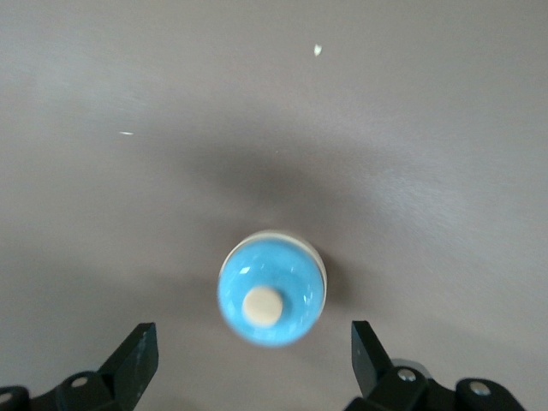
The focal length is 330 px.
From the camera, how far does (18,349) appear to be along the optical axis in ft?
0.755

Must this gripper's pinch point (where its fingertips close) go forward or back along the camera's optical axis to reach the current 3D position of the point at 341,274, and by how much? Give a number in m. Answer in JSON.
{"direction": "forward", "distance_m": 0.032}

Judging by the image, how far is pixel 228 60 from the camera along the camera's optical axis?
0.194 metres

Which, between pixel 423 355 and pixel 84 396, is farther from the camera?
pixel 423 355

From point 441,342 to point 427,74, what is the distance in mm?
153

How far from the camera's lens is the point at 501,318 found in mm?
185

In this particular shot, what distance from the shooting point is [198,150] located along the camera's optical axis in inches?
7.92

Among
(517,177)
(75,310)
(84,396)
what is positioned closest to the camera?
(84,396)

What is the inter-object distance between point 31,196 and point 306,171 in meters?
0.183

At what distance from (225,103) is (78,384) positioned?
0.504ft

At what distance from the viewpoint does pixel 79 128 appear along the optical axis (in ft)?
0.689

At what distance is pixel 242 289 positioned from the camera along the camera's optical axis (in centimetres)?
17.1

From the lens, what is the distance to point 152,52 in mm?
200

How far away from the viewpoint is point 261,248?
18.0 cm

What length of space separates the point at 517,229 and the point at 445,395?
0.398 ft

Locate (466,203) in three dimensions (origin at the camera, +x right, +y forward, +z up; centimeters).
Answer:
(10.6, 18.2, 0.2)

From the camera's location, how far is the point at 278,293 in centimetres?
16.7

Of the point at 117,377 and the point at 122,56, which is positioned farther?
the point at 122,56

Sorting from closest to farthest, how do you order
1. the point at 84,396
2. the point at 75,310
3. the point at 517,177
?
the point at 84,396 < the point at 517,177 < the point at 75,310

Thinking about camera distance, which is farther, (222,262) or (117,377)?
(222,262)

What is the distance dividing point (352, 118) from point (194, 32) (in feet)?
0.349

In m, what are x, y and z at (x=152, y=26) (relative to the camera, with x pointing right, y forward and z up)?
(-0.074, 0.199, 0.109)

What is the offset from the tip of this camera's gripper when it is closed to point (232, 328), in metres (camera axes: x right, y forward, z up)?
(-0.017, 0.045, -0.017)

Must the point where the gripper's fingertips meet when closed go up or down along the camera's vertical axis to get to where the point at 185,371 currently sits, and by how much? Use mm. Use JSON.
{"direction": "down", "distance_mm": 47}

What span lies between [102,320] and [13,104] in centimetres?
15.4

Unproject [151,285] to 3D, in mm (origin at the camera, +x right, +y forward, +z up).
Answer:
(-80, 213, -51)

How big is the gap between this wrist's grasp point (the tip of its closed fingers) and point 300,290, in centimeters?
3.0
